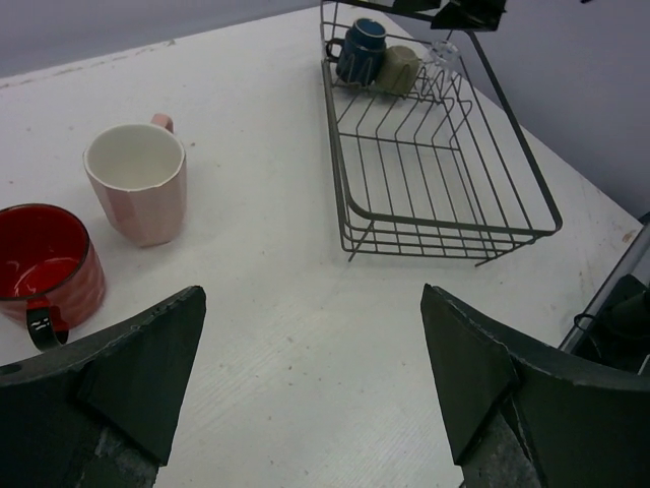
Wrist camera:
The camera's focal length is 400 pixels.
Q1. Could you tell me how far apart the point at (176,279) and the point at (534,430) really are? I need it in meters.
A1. about 0.393 m

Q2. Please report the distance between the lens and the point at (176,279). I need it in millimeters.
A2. about 413 mm

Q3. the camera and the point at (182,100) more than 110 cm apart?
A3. no

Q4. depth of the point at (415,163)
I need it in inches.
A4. about 23.4 in

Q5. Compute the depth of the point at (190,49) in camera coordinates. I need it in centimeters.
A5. about 60.9 cm

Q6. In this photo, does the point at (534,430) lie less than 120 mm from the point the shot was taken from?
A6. yes

